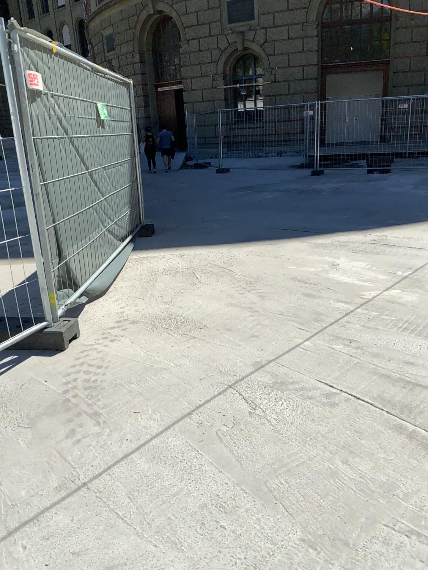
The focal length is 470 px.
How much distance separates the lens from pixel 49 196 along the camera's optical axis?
329cm

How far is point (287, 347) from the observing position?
3.10 m

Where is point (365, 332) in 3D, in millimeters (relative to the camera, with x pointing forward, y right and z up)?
(3287, 1044, -336)

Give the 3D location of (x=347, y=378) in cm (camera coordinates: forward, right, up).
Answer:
(268, 75, -54)

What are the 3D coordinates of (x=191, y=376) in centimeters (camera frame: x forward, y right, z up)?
(277, -14, -54)

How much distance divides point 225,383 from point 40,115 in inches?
83.9

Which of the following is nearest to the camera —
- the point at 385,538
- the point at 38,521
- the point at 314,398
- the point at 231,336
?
the point at 385,538

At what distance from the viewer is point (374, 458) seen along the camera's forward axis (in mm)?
2039

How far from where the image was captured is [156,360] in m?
2.96

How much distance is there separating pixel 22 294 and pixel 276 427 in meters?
2.74

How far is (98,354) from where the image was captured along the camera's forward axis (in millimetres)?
3072

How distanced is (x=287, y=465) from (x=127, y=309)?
2125mm

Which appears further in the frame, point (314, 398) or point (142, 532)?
point (314, 398)

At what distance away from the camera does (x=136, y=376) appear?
278cm

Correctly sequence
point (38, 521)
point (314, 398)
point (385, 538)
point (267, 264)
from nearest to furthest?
point (385, 538) < point (38, 521) < point (314, 398) < point (267, 264)

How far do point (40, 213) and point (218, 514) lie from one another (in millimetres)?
2320

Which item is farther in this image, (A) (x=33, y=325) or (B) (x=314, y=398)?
(A) (x=33, y=325)

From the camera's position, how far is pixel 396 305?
12.3 ft

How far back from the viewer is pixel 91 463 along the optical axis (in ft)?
6.86

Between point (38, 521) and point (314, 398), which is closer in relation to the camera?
point (38, 521)

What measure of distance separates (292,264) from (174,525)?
3.43 m

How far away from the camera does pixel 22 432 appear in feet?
7.64

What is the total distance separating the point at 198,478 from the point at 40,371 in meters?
1.38
